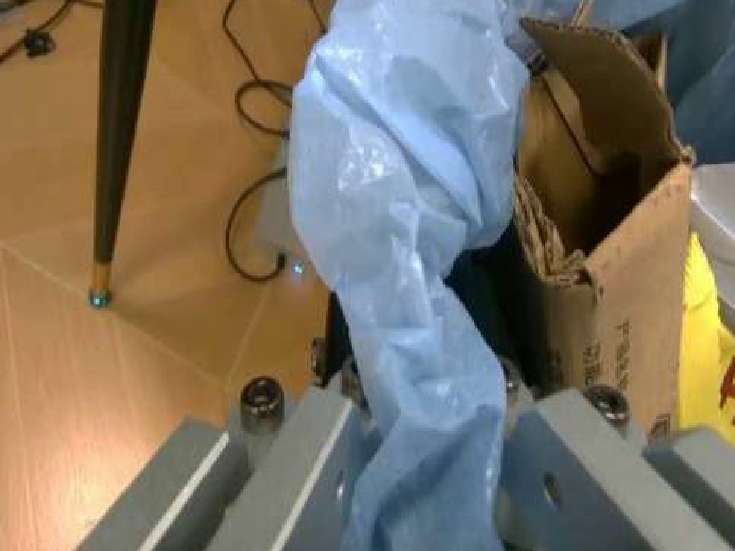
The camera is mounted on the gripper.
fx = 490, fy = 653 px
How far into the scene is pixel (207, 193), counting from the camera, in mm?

About 913 millimeters.

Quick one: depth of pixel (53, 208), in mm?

About 804 millimeters.

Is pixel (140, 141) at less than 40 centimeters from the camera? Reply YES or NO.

NO.

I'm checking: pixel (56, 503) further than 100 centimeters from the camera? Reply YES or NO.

NO.

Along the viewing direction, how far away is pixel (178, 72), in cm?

About 99.4 centimeters.

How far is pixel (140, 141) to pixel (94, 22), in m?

About 0.243 meters.

